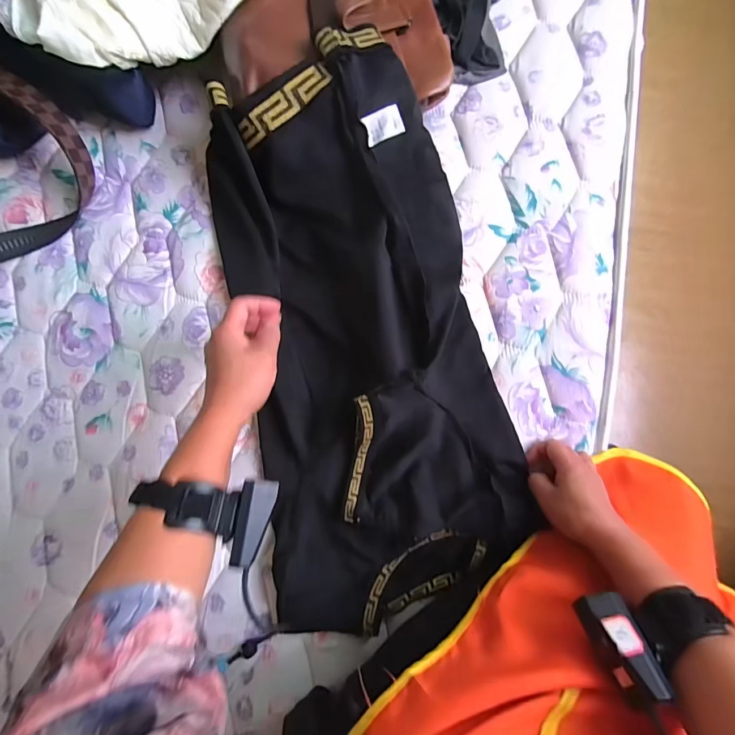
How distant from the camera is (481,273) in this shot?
48.4cm

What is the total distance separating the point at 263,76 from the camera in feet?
1.38

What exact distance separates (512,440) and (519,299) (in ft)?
0.56

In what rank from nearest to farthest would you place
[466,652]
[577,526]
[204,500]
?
[204,500], [466,652], [577,526]

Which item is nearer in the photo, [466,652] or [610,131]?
[466,652]

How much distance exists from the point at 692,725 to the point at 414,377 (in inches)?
12.83

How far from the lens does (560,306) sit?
47.3 cm

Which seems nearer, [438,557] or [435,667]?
[435,667]

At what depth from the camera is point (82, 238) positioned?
51.8 centimetres

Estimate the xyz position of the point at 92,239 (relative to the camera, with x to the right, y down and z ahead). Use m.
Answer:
(-0.368, -0.171, 0.515)

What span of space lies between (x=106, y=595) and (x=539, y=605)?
0.34 metres

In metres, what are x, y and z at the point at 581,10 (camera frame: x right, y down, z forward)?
(0.285, -0.476, 0.514)

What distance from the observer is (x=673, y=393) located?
3.306 feet

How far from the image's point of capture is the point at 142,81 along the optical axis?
472mm

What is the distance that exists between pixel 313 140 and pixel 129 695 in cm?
50.3

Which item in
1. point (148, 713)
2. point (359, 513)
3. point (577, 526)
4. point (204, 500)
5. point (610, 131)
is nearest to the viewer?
point (148, 713)

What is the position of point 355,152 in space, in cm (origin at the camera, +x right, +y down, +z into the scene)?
(-1.4, -24.5, 43.8)

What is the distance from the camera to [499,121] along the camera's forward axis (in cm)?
49.8

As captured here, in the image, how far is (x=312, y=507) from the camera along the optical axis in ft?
1.46

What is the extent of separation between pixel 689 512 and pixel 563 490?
0.14 m

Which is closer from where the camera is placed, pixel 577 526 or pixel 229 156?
pixel 577 526

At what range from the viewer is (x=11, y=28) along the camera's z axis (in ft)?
1.35

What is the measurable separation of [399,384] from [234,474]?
223 millimetres
